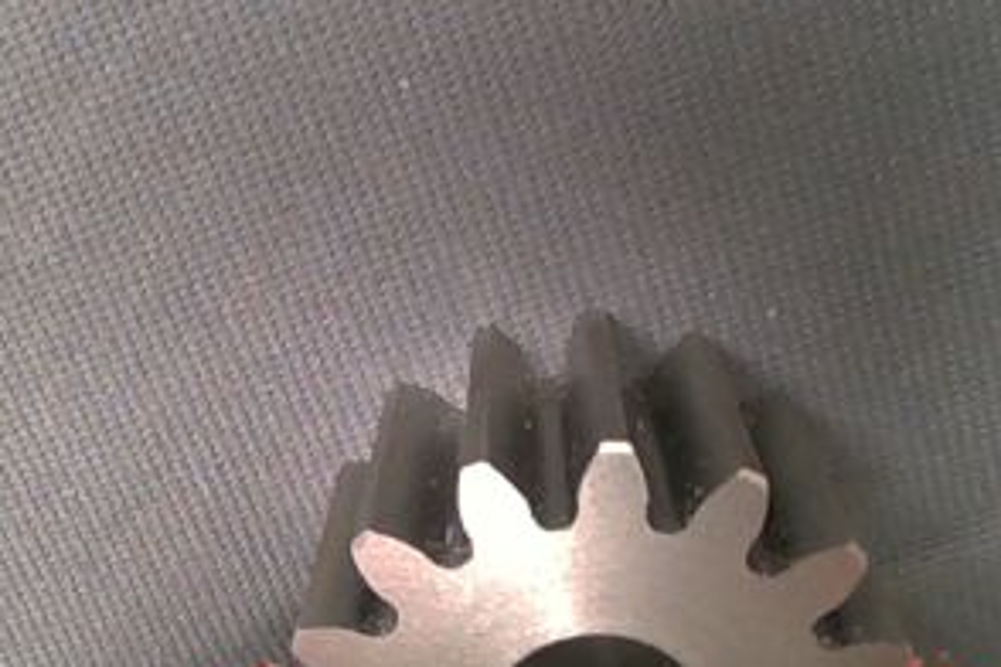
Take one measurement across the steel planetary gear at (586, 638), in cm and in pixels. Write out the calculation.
True span: about 3.7 cm
Opposite edges: (298, 630), (904, 648)
Span in the image = sqrt((904 - 298)^2 + (648 - 630)^2) = 606 px
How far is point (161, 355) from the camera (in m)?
0.102
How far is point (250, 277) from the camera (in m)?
0.100
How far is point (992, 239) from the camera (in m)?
0.097
